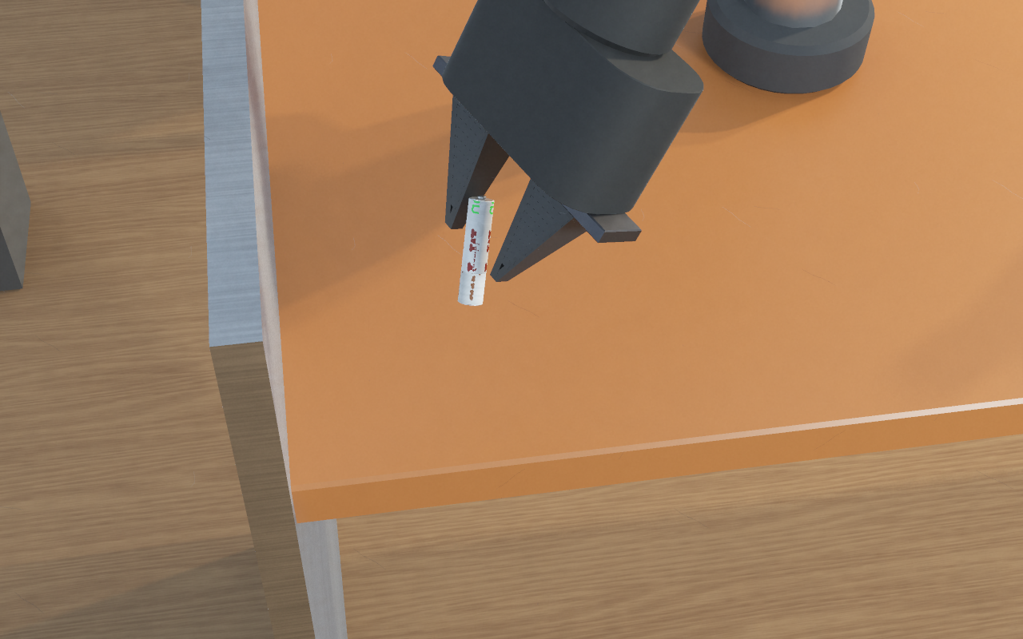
Question: Am I right that the point at (786, 85) is closer to the camera than the point at (579, 53), or not? Write 1 for yes and 0 for no.
Answer: 0

Question: If I'm looking through this camera, how far away is the point at (344, 257)? In centimeters, please. Digits only.
Answer: 71.0

Question: How far is the battery at (475, 251) from me, looking through this camera? In centimeters, please. Digits only.
Answer: 56.4

